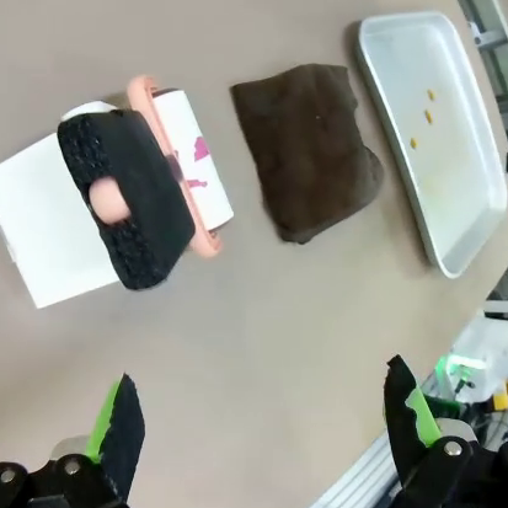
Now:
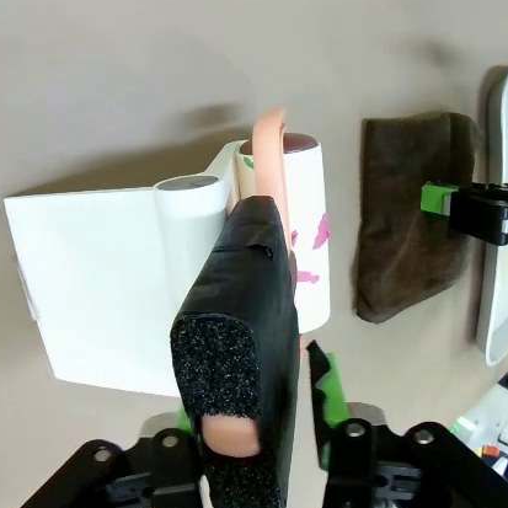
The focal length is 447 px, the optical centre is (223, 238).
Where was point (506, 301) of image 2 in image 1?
[451, 223]
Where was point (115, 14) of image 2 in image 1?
[30, 53]
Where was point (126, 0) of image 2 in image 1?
[36, 43]
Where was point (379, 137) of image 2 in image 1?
[244, 95]
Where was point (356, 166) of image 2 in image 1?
[237, 120]
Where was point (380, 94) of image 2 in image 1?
[242, 65]
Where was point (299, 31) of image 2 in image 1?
[161, 36]
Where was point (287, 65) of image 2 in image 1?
[157, 61]
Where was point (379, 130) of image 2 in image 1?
[243, 90]
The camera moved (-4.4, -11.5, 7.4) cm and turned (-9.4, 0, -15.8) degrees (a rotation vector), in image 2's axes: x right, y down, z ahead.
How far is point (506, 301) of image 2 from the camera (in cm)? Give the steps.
In image 1: (451, 223)
Lens distortion: too large to triangulate
Estimated depth ~ 51.7 cm
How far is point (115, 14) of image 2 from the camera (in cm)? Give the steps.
In image 1: (30, 53)
Lens distortion: too large to triangulate
Estimated depth ~ 20.0 cm
